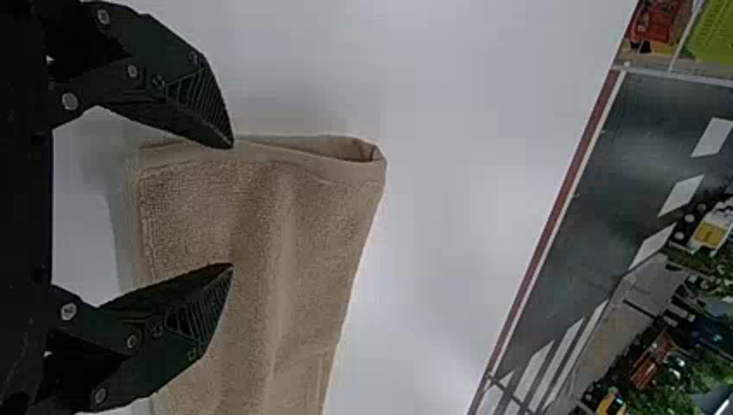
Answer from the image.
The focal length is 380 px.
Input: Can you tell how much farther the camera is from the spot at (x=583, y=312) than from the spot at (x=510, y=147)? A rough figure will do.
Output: by 461 cm
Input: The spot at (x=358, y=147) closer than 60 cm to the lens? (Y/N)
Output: Y.
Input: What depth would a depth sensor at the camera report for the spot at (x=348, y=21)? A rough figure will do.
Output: That's 25 cm.
